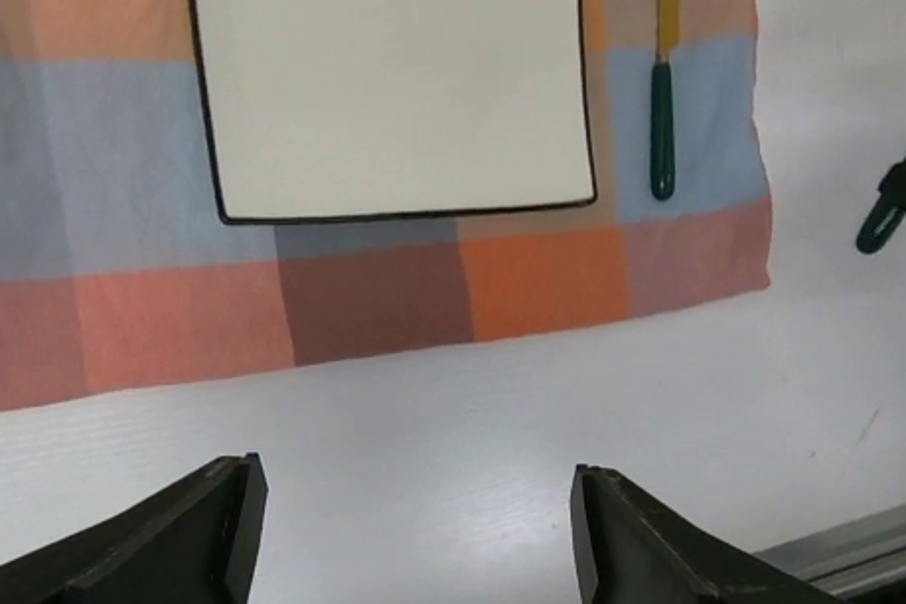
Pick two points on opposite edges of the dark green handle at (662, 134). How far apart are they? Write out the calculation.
True span ≈ 8.2 cm
Edges: (662, 62), (662, 200)
Span in the image = 200 − 62 = 138 px
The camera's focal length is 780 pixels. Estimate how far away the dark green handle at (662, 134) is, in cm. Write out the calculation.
Depth = focal length × true span ÷ span in the image = 780 × 8.2 ÷ 138 = 46.3 cm
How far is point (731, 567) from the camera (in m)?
0.093
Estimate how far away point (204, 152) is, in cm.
39.8
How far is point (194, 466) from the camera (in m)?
0.422
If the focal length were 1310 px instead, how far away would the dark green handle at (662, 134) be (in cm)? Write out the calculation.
Depth = focal length × true span ÷ span in the image = 1310 × 8.2 ÷ 138 = 77.8 cm
